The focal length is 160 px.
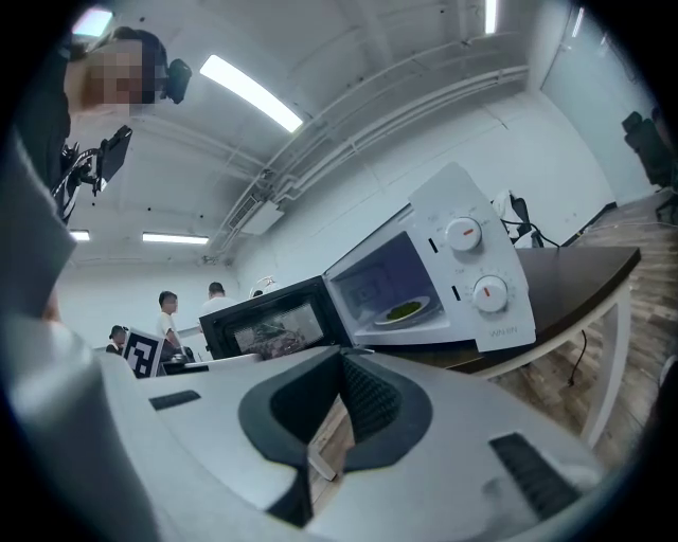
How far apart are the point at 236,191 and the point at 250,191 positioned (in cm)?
40.2

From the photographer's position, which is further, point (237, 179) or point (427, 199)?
point (237, 179)

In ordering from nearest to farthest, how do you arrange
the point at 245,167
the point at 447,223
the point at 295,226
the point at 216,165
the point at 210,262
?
the point at 447,223, the point at 216,165, the point at 245,167, the point at 295,226, the point at 210,262

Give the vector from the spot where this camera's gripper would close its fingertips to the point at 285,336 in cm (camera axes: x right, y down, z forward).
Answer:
(-13.6, 12.4, 28.1)

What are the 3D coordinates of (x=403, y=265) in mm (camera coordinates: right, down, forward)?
(224, -11, 549)

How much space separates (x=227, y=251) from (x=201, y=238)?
1360 millimetres

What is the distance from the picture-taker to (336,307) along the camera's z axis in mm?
457

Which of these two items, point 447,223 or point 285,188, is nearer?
point 447,223

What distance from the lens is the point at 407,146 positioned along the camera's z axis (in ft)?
6.669

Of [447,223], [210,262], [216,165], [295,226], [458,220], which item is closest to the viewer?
[458,220]

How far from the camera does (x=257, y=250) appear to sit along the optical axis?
12.188 feet

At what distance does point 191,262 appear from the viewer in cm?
323.9

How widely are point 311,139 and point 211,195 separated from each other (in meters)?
2.064

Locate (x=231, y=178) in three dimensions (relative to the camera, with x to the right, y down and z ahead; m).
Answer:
(-1.902, -1.575, 2.264)

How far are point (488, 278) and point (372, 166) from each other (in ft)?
9.069

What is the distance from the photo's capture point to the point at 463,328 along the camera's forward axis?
0.207m

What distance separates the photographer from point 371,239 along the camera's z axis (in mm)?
305

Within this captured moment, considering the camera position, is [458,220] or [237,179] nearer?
[458,220]

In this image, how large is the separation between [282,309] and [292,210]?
3106mm

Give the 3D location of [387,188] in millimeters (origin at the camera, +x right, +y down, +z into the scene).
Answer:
(717, -1221, 2259)

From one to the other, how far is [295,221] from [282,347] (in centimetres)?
305.4

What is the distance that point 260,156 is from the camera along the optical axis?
2168 millimetres

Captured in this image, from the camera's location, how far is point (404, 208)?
23.4 cm

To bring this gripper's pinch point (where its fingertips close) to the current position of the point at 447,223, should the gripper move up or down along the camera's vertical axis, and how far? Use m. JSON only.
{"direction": "up", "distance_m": 0.106}

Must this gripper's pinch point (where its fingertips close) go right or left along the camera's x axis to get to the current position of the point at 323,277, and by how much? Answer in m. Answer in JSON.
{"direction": "left", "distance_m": 0.043}

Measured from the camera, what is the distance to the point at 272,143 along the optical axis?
205.7cm

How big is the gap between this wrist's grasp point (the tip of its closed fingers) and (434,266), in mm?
199
